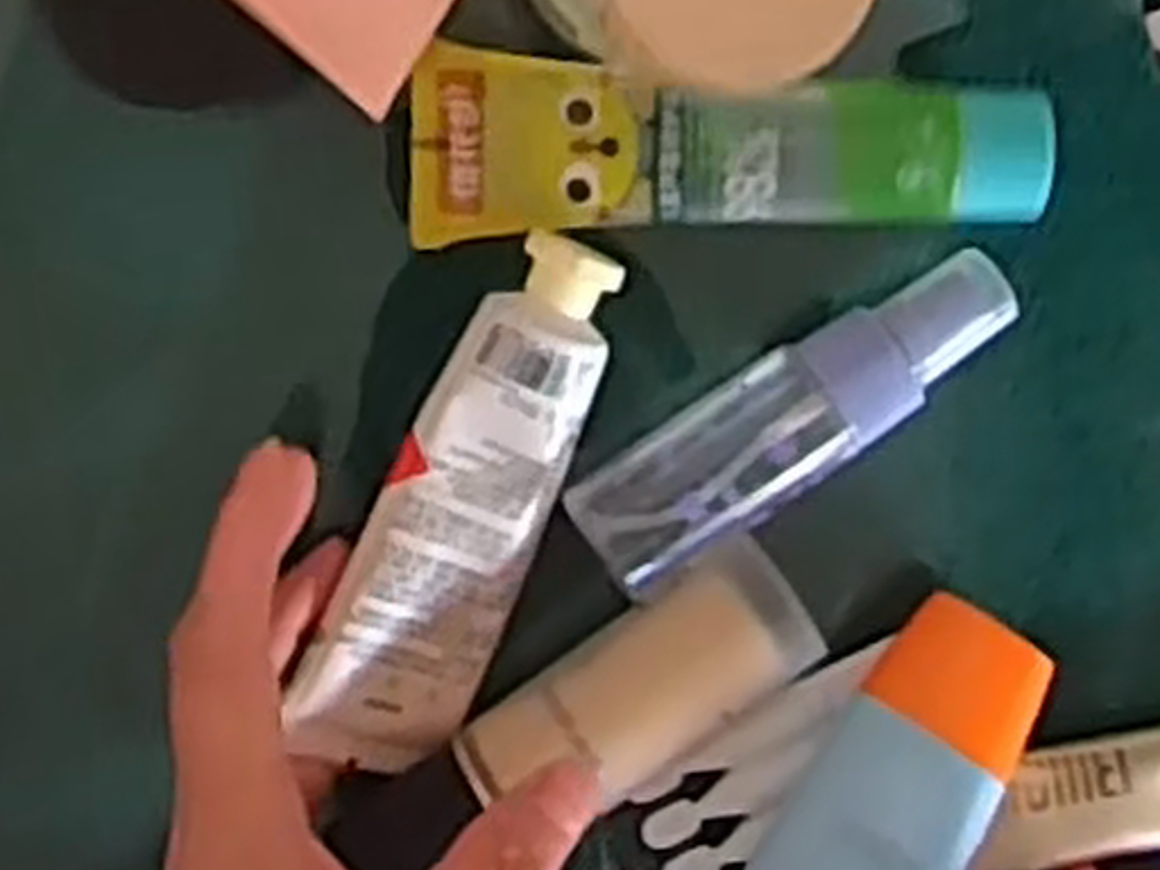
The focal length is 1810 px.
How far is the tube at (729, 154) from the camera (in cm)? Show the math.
Edges: (409, 145), (1058, 145)
Physical size ≈ 14.3 cm
Size in the image = 1058 − 409 = 649 px
Depth = focal length × physical size ÷ size in the image = 1810 × 14.3 ÷ 649 = 39.9 cm
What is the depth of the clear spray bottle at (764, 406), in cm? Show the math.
Edges: (594, 554), (1003, 275)
Physical size ≈ 11.3 cm
Size in the image = √((1003 − 594)² + (554 − 275)²) = 495 px
Depth = focal length × physical size ÷ size in the image = 1810 × 11.3 ÷ 495 = 41.3 cm
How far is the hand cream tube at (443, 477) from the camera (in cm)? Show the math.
Edges: (589, 247), (345, 766)
Physical size ≈ 12.7 cm
Size in the image = √((589 − 345)² + (766 − 247)²) = 573 px
Depth = focal length × physical size ÷ size in the image = 1810 × 12.7 ÷ 573 = 40.1 cm
